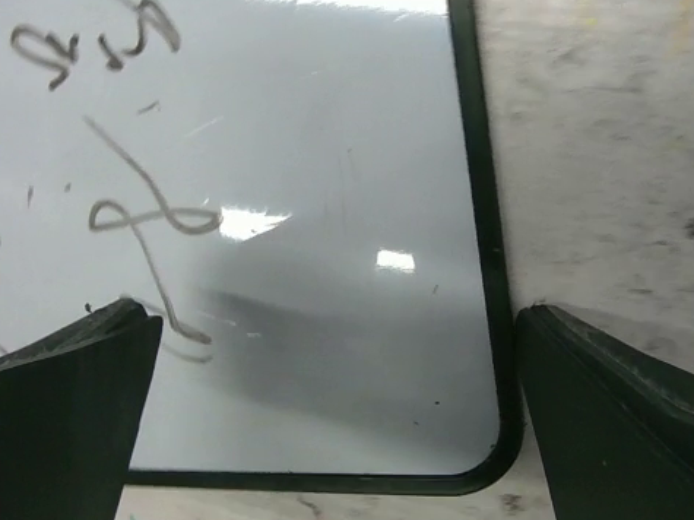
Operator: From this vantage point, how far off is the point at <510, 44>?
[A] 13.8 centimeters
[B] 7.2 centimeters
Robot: [A]
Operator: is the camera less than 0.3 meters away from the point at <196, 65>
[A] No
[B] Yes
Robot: [B]
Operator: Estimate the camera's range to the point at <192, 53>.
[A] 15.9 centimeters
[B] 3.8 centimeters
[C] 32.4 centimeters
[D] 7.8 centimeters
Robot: [A]
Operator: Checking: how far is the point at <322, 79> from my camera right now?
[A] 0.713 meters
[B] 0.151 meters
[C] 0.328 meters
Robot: [B]
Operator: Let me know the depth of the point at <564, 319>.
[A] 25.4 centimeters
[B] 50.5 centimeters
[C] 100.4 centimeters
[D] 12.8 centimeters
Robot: [D]
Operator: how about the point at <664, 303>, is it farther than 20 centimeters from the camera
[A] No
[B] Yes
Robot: [A]
